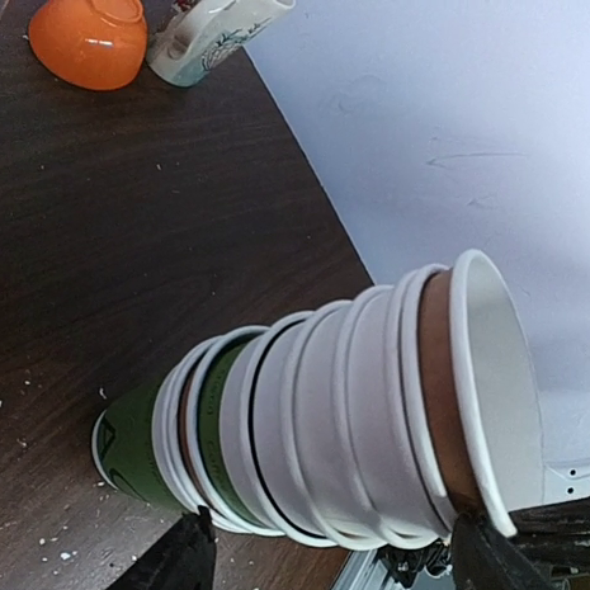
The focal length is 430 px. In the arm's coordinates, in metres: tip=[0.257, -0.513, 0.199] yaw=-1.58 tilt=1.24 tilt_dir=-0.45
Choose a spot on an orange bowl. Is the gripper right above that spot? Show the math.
Orange bowl: pixel (90, 43)
Going straight down, the gripper lands at: (76, 524)
Error right in the image ≈ -0.135 m, ignoring height (the point only appears right of the landing spot because of the viewpoint)
Error up in the image ≈ 0.312 m
Image right, in the arm's axes = (cos(yaw), sin(yaw)) = (cos(-1.58), sin(-1.58)) = (-0.009, -1.000)
Image up, in the arm's axes = (-sin(yaw), cos(yaw)) = (1.000, -0.009)
Move = error right × image right + error up × image up = -0.135 × (-0.009, -1.000) + 0.312 × (1.000, -0.009) = (0.313, 0.132) m
Goal = tip + move = (0.257, -0.513) + (0.313, 0.132) = (0.570, -0.381) m
Length of the move = √(0.313² + 0.132²) = 0.340 m
Lined up (within 0.02 m)? 0.340 ≥ 0.02, so no
